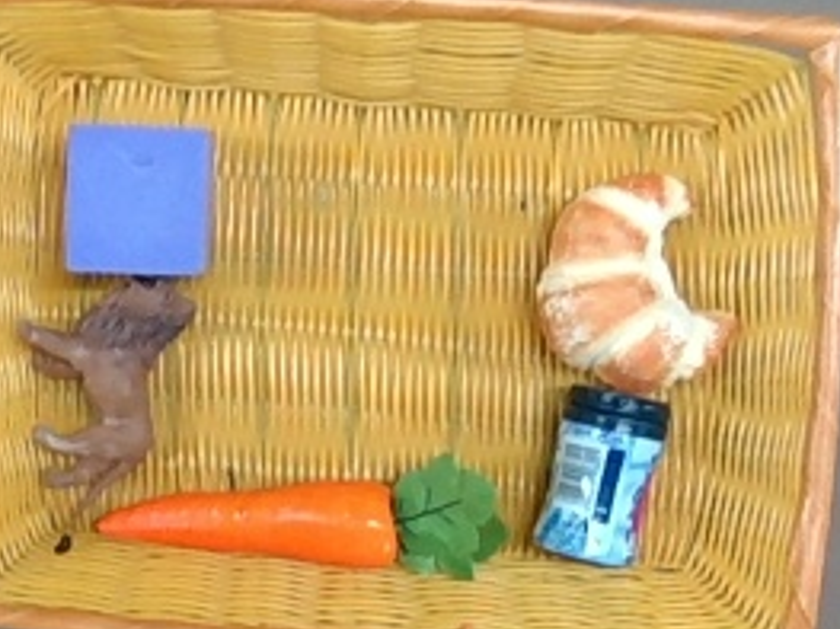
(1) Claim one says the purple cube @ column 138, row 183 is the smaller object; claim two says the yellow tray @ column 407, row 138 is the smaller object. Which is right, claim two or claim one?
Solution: claim one
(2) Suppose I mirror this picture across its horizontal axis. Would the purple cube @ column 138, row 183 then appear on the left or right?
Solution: left
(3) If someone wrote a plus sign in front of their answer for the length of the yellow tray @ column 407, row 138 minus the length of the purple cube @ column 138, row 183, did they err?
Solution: no
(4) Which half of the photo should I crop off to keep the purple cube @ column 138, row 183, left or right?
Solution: right
